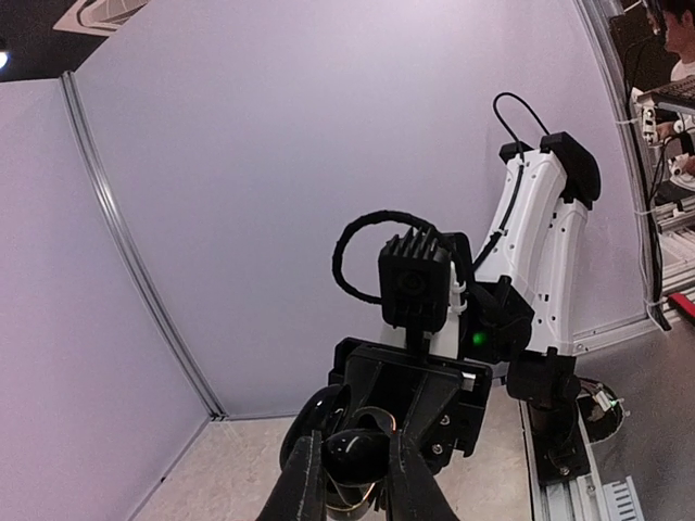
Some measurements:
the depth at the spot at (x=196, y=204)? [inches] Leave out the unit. 28.9
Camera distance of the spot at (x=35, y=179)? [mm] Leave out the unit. 604
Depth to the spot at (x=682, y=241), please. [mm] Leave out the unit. 705
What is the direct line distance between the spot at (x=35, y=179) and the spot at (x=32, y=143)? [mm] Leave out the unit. 86
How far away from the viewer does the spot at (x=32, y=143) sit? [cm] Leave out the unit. 60.1
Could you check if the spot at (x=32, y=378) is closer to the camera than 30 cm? No
